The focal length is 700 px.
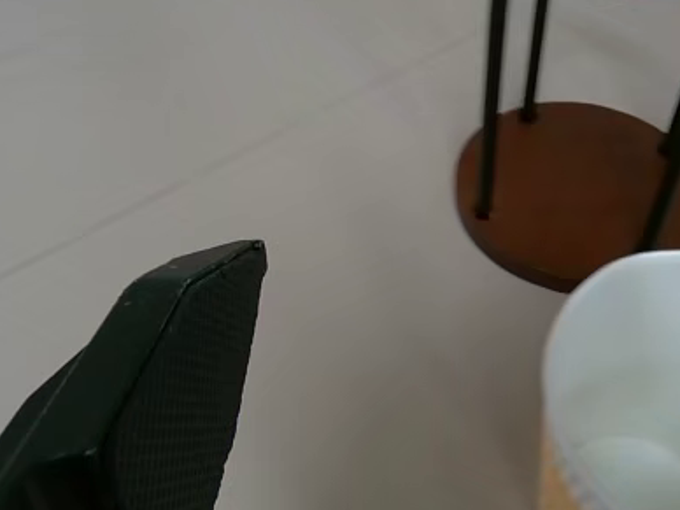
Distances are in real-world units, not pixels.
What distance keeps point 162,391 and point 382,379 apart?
0.178 m

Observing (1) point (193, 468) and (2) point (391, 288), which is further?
(2) point (391, 288)

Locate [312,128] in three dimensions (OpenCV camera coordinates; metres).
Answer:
(-0.012, -0.061, 0.333)

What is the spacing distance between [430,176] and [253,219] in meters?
0.080

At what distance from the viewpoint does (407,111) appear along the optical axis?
1.101 ft

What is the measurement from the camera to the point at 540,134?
304 mm

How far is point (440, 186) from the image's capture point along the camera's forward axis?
0.989ft

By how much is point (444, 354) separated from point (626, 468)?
7.2 cm

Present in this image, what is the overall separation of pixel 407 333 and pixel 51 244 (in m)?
0.157

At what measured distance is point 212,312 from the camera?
84 millimetres

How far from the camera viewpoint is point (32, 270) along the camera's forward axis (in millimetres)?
297

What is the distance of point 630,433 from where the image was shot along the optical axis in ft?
0.667

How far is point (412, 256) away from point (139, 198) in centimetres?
12.5

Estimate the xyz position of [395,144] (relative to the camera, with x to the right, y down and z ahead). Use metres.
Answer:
(0.026, -0.052, 0.321)

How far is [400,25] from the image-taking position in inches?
15.02

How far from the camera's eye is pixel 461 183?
11.48 inches

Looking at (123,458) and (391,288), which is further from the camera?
(391,288)

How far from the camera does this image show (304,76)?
0.360m

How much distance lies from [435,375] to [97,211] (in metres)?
0.167

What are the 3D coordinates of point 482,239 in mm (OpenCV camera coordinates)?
(57, -6, 271)

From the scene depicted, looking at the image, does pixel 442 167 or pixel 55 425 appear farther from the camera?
pixel 442 167
